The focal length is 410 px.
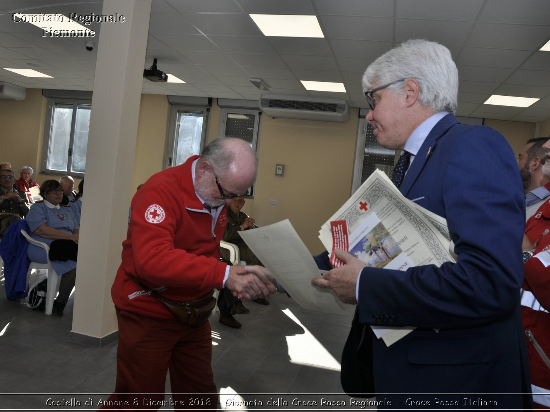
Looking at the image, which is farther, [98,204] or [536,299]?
[98,204]

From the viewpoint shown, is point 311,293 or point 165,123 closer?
point 311,293

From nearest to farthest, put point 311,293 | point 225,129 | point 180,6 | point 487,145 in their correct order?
1. point 487,145
2. point 311,293
3. point 180,6
4. point 225,129

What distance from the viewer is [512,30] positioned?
407cm

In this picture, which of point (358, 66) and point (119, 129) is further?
point (358, 66)

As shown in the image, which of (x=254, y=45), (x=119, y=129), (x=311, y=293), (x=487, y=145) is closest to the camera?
(x=487, y=145)

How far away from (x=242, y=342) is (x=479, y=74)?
177 inches

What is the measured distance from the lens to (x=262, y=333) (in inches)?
168

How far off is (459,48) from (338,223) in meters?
4.43

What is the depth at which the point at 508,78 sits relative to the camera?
17.9 ft

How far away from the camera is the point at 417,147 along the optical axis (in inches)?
43.7

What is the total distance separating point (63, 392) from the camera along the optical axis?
2605 mm

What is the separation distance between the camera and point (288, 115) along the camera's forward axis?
27.3ft

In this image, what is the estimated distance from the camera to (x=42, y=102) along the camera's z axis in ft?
32.8

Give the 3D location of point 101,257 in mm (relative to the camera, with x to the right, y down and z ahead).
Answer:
(-1402, 413, 3323)

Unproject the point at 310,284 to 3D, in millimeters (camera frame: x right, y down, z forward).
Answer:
(107, 236, 1238)

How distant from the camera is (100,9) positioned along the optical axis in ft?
15.5

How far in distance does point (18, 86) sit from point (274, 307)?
8.62 meters

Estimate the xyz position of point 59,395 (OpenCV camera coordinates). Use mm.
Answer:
(-1339, 1178, 2556)

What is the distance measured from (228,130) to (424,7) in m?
5.89

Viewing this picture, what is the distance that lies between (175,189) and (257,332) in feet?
9.92

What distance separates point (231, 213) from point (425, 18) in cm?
335

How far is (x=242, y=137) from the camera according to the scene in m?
9.20
